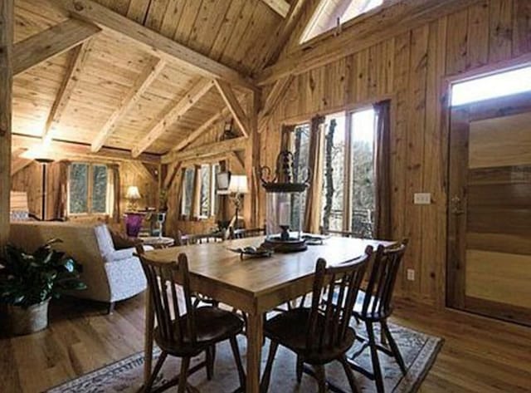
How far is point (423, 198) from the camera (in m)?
3.527
